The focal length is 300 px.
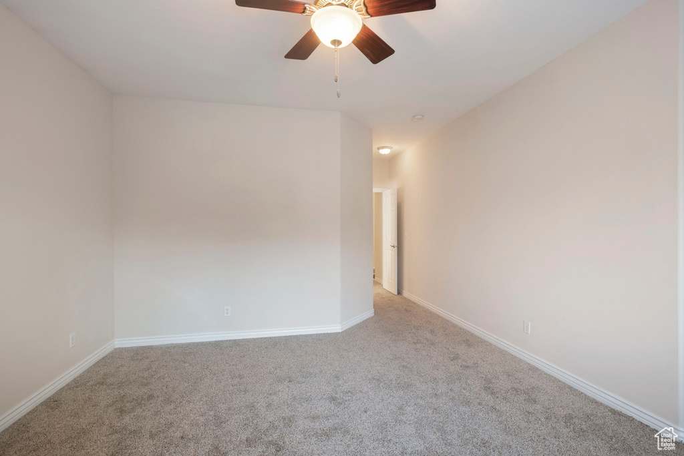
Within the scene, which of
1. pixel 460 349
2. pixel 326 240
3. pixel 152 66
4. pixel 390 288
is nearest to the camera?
pixel 152 66

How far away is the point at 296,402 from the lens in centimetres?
218

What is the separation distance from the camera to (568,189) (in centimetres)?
243

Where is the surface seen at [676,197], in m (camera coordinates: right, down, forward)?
(1.98, -0.18, 1.78)

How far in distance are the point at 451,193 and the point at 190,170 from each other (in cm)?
321

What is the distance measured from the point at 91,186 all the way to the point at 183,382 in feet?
6.59

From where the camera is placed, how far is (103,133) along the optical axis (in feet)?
10.0

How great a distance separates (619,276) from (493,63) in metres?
1.91

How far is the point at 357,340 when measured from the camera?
11.1 feet

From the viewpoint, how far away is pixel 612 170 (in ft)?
6.95

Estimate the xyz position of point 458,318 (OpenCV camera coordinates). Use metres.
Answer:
(1.49, 1.16, 3.86)

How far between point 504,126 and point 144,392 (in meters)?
4.02

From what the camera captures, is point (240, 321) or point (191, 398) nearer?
point (191, 398)

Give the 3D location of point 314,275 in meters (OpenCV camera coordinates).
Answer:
(-0.34, 0.57, 3.65)

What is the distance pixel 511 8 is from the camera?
1929mm

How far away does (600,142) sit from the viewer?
2.20 m

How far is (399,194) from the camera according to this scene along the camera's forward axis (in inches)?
223

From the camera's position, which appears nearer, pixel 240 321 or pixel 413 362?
pixel 413 362

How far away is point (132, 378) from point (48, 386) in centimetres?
53

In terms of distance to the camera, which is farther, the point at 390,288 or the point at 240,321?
the point at 390,288

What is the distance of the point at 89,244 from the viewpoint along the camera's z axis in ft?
9.25

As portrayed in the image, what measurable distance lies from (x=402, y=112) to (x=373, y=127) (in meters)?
0.68

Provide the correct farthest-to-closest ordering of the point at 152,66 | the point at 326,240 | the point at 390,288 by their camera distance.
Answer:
1. the point at 390,288
2. the point at 326,240
3. the point at 152,66
